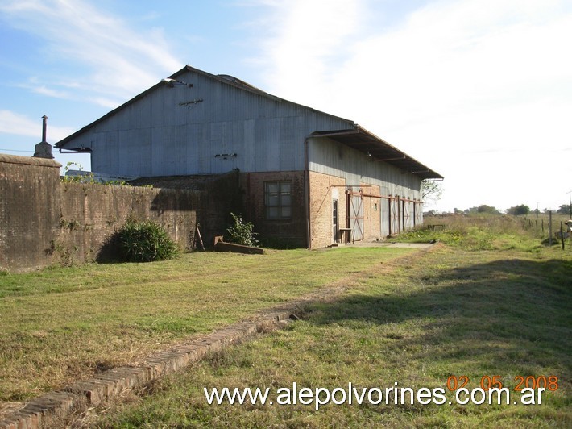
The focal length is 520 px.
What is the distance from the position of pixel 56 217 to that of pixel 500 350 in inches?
409

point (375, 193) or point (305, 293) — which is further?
point (375, 193)

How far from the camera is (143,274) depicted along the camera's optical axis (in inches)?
444

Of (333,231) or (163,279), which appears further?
(333,231)

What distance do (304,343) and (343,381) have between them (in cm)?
122

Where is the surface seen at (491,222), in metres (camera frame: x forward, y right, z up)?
(38.94, 15.30, -0.57)

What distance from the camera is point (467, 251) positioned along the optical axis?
757 inches

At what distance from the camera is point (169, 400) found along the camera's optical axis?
13.3 feet

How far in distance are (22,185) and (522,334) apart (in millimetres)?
10150

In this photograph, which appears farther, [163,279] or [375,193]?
[375,193]

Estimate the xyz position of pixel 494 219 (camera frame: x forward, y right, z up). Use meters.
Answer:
(42.12, 16.81, -0.42)

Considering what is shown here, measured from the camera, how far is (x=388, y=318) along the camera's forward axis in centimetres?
707

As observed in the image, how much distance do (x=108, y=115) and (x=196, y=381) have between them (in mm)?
20197

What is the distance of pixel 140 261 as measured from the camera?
554 inches

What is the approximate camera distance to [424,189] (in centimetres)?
6644

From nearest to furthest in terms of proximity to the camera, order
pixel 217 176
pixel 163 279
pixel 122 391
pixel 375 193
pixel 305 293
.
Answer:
1. pixel 122 391
2. pixel 305 293
3. pixel 163 279
4. pixel 217 176
5. pixel 375 193

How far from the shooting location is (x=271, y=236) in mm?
20188

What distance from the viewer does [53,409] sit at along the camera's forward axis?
3.68m

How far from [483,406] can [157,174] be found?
1917 cm

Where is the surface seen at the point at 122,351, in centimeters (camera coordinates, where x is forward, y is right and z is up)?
(510, -159, -133)

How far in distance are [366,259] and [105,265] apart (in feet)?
23.2

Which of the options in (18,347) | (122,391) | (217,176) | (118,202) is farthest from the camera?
(217,176)

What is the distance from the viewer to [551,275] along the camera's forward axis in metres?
12.7
